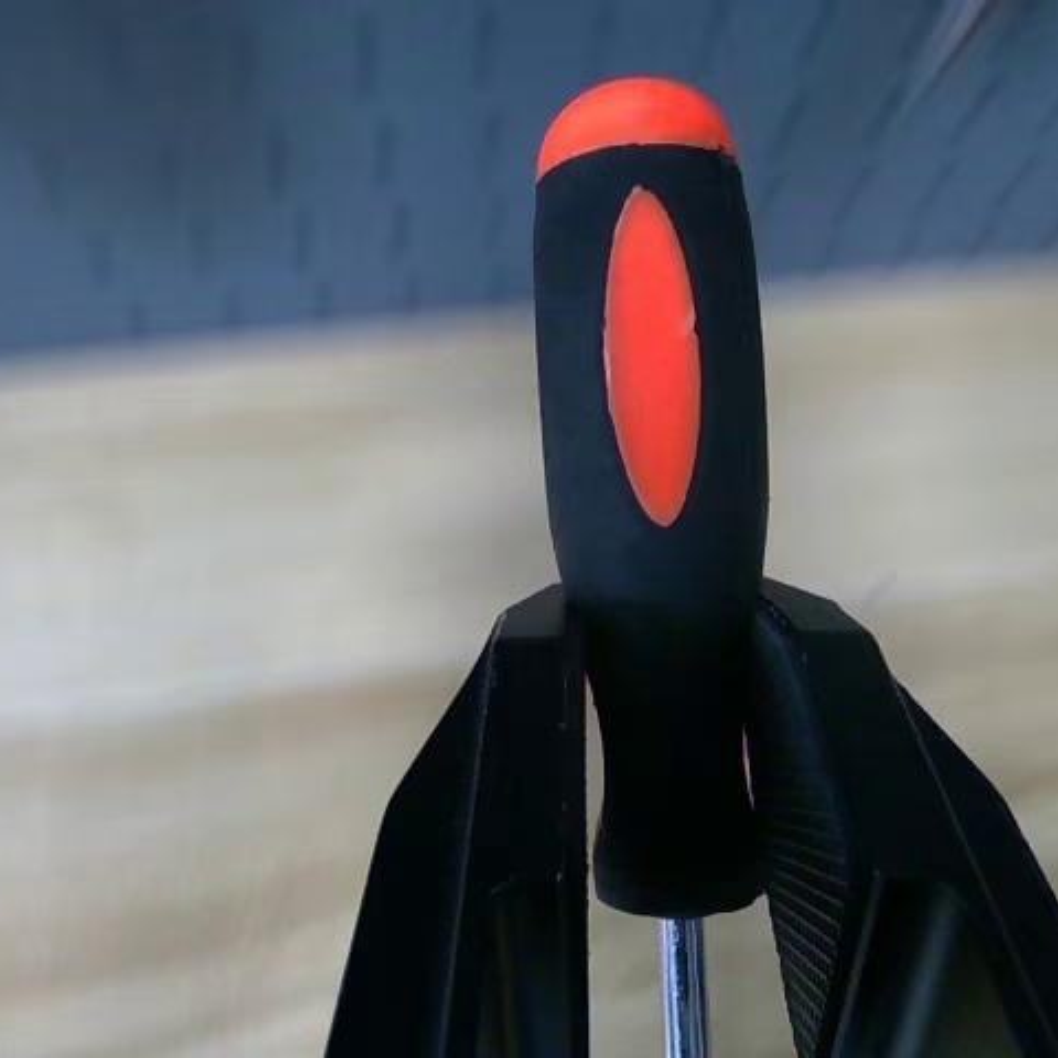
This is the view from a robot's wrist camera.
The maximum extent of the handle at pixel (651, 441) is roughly 8.8 cm.
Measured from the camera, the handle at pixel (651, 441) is 8.6 cm away.
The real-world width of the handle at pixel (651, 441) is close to 2.2 cm.
